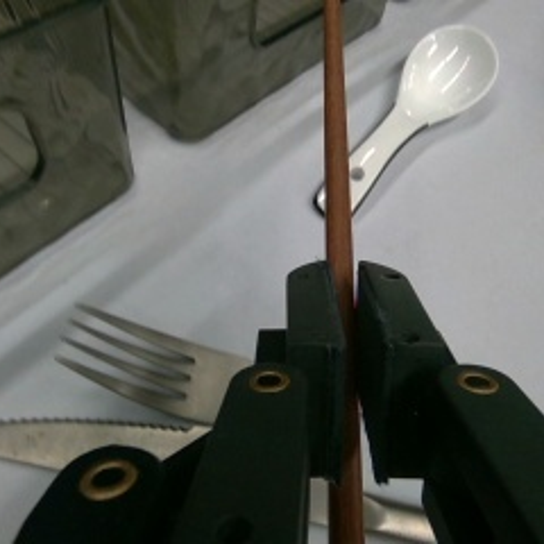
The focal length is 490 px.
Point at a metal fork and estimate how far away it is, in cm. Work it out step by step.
Position in the image: (180, 384)
Edge pixels: (140, 402), (163, 333)
Size in the image = √((163 − 140)² + (402 − 333)²) = 73 px
Real size ≈ 2.3 cm
Depth = focal length × real size / size in the image = 490 × 2.3 / 73 = 15.4 cm
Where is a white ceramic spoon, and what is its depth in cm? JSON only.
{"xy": [449, 69], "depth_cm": 24.3}
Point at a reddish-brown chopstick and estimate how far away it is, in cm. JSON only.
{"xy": [347, 490], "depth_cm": 8.1}
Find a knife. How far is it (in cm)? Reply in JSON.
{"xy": [39, 443], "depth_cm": 14.0}
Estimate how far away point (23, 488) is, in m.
0.134
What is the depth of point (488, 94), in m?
0.259
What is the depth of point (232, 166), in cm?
20.5
